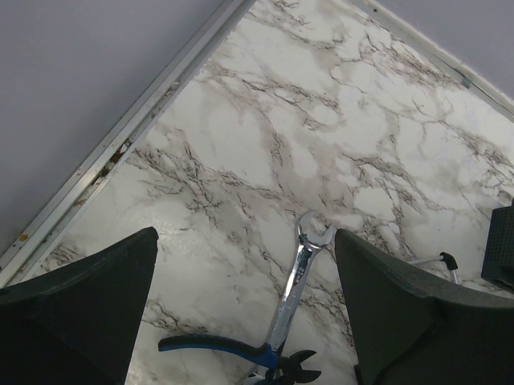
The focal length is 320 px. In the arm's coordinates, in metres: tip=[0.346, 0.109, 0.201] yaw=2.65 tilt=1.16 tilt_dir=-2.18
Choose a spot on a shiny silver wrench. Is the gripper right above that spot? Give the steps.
Shiny silver wrench: pixel (311, 244)
Where the gripper would land: (205, 261)
Error right in the picture ~ 0.114 m
Error up in the picture ~ 0.022 m
Picture right, in the arm's axes = (cos(yaw), sin(yaw)) = (cos(2.65), sin(2.65)) = (-0.882, 0.472)
Picture up, in the arm's axes = (-sin(yaw), cos(yaw)) = (-0.472, -0.882)
Move = error right * picture right + error up * picture up = 0.114 * (-0.882, 0.472) + 0.022 * (-0.472, -0.882) = (-0.111, 0.034) m
New position = tip + move = (0.346, 0.109) + (-0.111, 0.034) = (0.235, 0.143) m
Distance to move = sqrt((-0.111)**2 + 0.034**2) = 0.116 m
Lined up (within 0.02 m)? 0.116 >= 0.02, so no
